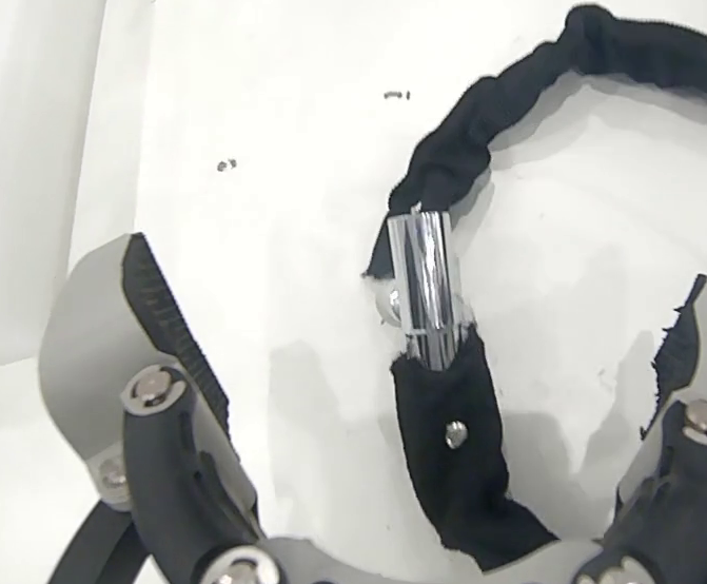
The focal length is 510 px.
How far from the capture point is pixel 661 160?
0.17 m

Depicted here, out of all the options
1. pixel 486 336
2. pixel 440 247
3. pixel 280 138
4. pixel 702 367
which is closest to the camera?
pixel 702 367

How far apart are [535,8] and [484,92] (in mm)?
61

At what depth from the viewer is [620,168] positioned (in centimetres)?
16.9

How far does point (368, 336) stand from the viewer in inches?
7.18

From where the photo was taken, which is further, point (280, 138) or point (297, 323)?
point (280, 138)

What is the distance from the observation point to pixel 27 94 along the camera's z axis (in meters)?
0.24

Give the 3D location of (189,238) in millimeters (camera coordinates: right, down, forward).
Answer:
(-68, -23, 222)

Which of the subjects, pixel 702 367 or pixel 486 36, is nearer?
pixel 702 367

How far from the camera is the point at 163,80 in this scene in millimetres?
259

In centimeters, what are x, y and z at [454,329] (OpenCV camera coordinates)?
(2.9, 1.1, 14.7)

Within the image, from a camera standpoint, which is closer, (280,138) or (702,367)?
(702,367)

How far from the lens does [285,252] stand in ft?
0.67

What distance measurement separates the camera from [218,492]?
8.3cm

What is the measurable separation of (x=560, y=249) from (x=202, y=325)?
0.14 meters

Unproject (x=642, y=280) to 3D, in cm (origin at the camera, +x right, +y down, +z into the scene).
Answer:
(9.5, -0.3, 15.6)

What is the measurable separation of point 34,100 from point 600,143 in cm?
24.9

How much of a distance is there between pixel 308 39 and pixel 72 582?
0.23 m

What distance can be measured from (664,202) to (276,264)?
146mm

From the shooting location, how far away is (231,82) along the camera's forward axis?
0.801 ft

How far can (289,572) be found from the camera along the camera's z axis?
66 mm

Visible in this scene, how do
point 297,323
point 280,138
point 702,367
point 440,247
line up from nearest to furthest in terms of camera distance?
point 702,367
point 440,247
point 297,323
point 280,138

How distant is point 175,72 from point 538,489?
0.816ft
